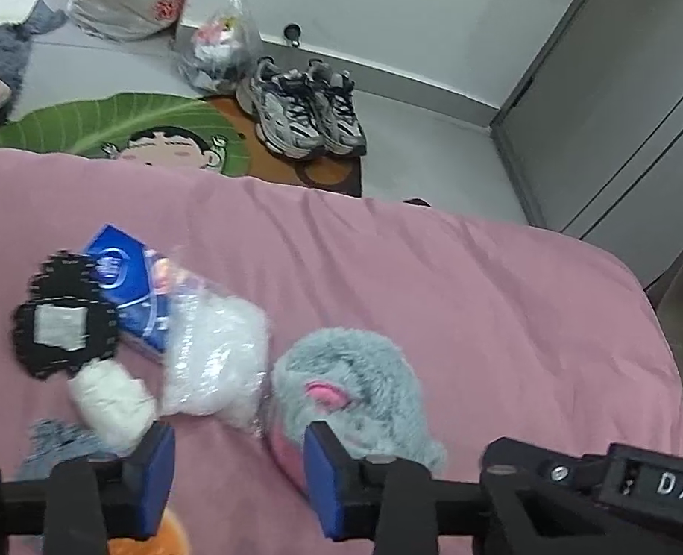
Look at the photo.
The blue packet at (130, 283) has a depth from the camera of 10 inches.
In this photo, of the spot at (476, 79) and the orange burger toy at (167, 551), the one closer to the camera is the orange burger toy at (167, 551).
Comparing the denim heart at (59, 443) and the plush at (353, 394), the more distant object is the plush.
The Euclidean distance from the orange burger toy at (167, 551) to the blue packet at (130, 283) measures 5 inches.
